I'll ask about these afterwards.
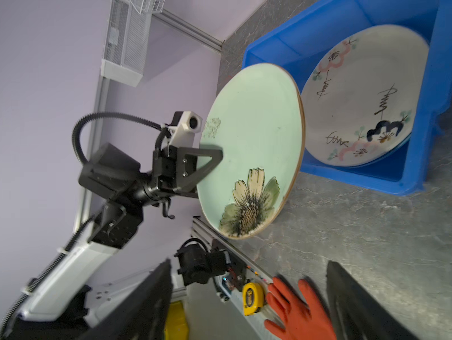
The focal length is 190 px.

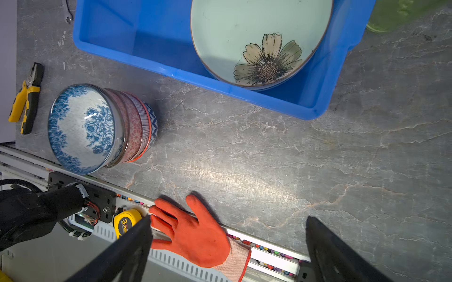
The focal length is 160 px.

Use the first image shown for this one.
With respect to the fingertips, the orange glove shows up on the right side of the frame.
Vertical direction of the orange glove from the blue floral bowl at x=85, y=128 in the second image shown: down
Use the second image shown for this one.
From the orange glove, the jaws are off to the right as seen in the photo.
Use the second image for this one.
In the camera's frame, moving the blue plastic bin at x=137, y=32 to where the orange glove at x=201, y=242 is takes 12.7 cm right, 39.1 cm down and 0.3 cm forward.
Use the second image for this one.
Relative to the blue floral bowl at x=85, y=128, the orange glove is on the right in the image.
